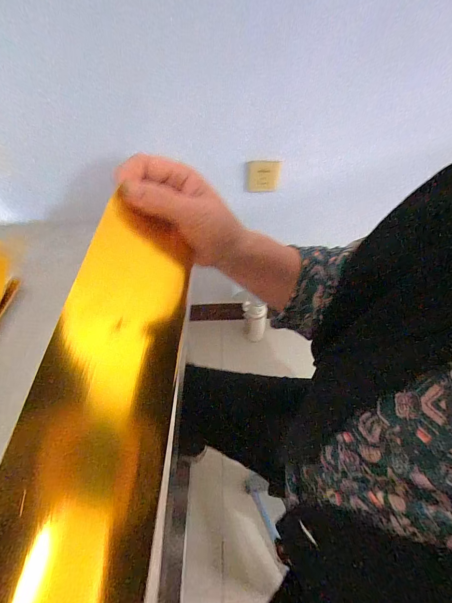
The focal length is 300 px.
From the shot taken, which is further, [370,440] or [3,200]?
[3,200]

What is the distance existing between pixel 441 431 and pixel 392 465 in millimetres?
42

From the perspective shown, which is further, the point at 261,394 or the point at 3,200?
the point at 3,200

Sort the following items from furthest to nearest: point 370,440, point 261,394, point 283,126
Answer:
point 283,126 → point 261,394 → point 370,440

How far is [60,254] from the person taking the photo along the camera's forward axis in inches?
20.94

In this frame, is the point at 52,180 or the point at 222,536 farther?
the point at 222,536

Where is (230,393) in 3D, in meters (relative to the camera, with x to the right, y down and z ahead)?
(0.008, 0.168, 0.546)

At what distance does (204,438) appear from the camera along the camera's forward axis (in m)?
0.531

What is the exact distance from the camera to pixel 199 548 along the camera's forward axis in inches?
32.67

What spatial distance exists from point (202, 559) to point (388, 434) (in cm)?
87.4

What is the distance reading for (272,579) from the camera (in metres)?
0.825

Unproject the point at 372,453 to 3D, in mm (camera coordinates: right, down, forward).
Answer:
(110, 115, 223)

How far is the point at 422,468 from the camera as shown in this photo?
187 millimetres

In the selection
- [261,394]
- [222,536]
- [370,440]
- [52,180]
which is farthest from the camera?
[222,536]

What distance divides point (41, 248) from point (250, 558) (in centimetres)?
97.5

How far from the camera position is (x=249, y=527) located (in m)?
0.894

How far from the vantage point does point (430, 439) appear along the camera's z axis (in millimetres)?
189

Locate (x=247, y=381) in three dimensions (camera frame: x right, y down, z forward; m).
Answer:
(0.039, 0.150, 0.556)

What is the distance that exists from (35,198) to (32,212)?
1.78 inches

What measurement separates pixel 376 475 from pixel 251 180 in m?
0.725

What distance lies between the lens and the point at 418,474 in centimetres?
18.8

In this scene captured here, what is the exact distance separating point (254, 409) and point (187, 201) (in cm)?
40.8

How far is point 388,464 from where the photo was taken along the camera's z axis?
20.9 cm
